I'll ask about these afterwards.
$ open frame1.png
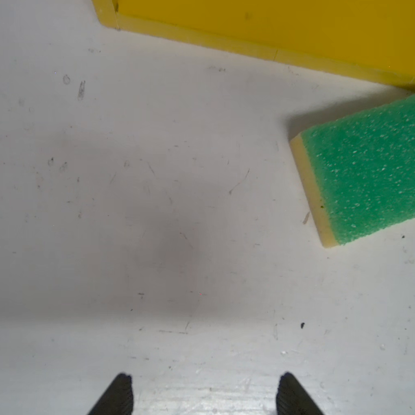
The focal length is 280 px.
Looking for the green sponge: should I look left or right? Right
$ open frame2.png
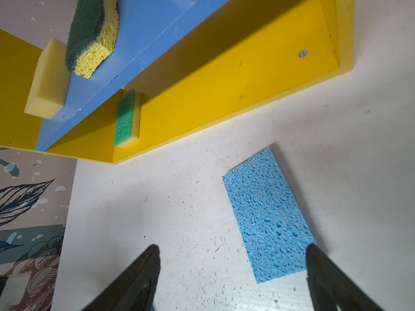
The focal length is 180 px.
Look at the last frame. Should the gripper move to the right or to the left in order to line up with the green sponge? Left
